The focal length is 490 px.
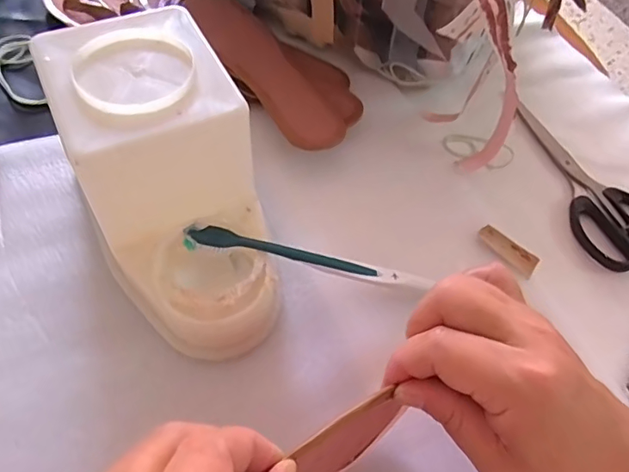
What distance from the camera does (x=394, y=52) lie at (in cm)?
43.8

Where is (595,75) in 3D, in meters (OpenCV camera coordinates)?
(0.292, -0.167, 0.510)

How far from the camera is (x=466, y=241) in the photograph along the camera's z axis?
37.6 cm

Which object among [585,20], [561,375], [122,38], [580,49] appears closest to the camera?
[561,375]

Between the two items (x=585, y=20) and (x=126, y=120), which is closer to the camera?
(x=126, y=120)

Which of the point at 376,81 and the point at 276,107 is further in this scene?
the point at 376,81

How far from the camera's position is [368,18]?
0.429 meters

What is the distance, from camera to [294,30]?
495mm

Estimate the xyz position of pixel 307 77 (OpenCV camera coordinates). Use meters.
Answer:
(-0.006, -0.136, 0.425)

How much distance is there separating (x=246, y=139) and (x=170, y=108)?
0.050 metres

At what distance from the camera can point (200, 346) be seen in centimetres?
30.4

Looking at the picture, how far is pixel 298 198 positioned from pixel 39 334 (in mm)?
201

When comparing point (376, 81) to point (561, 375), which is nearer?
point (561, 375)

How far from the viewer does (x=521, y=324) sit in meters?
0.234

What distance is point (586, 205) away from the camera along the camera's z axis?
1.331ft

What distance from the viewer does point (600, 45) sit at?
1695 mm

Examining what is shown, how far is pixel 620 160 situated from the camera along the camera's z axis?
1.459 feet

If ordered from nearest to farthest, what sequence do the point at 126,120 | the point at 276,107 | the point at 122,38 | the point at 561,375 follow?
the point at 561,375 → the point at 126,120 → the point at 122,38 → the point at 276,107

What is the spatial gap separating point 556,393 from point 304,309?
6.37 inches

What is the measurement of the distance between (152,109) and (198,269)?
99 mm

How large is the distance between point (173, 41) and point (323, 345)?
0.209 meters

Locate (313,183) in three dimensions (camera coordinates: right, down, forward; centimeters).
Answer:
(-0.1, -4.3, 40.2)

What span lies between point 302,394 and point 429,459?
82 mm
